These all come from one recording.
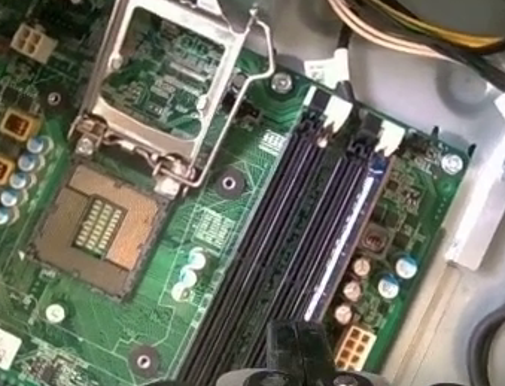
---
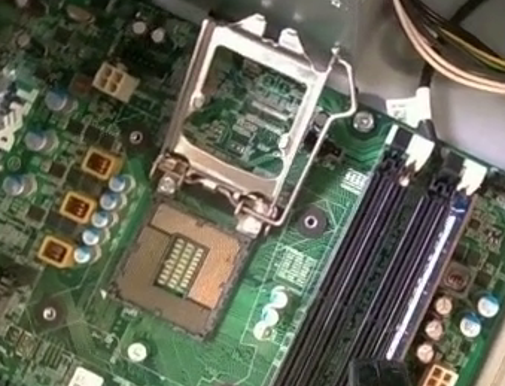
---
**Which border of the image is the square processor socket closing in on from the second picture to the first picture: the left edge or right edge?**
left edge

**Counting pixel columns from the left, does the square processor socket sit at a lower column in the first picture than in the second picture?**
yes

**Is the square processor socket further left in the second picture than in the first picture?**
no

